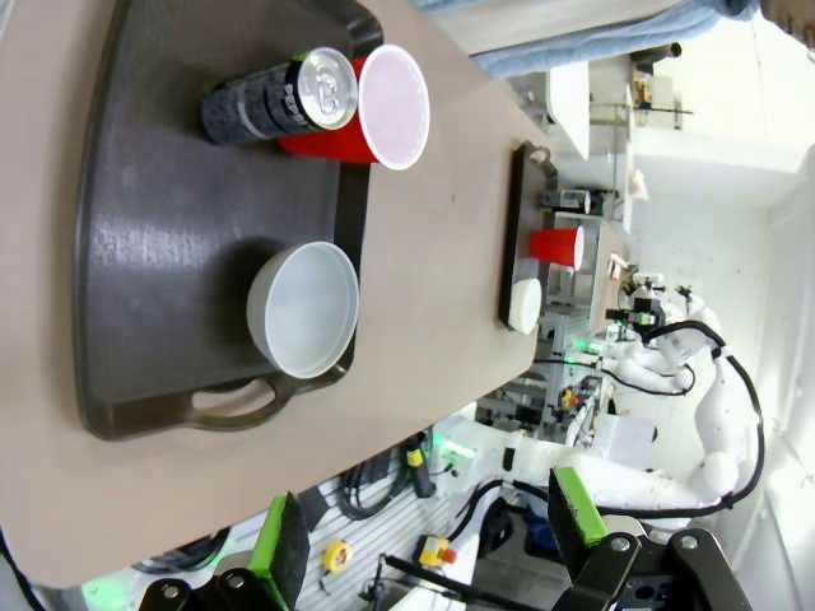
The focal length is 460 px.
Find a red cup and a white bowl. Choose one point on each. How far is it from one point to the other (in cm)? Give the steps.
Red cup: at (558, 247), depth: about 96.5 cm
White bowl: at (303, 293), depth: about 40.9 cm
Offset in the image plane: about 44.1 cm
Depth offset = 96.5 - 40.9 = 55.6 cm
Distance = sqrt(offset in the image plane^2 + depth offset^2) = sqrt(44.1^2 + 55.6^2) = 71.0 cm
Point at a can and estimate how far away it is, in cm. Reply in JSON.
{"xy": [307, 94], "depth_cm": 24.3}
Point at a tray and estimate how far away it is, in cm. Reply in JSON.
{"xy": [185, 215], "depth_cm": 30.6}
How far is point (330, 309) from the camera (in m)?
0.422
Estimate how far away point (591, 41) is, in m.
0.589
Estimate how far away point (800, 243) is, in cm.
305.0
